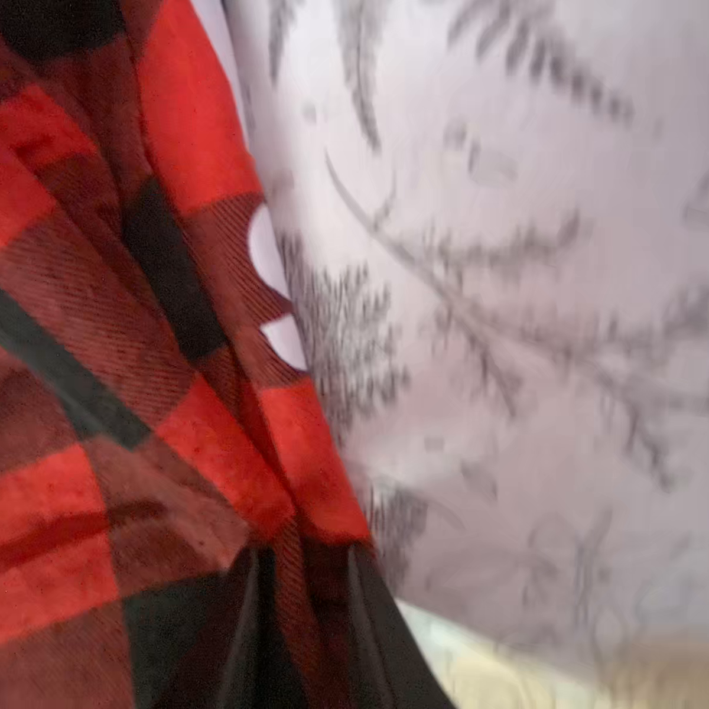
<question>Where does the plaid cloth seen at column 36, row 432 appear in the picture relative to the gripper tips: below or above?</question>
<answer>The plaid cloth seen at column 36, row 432 appears above the gripper tips in the picture.</answer>
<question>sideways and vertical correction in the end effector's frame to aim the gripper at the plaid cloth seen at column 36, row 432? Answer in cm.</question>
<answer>It's 6.6 cm to the left and 2.4 cm up.</answer>
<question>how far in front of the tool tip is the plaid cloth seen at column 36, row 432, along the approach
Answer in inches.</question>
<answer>Still 0.8 in.</answer>
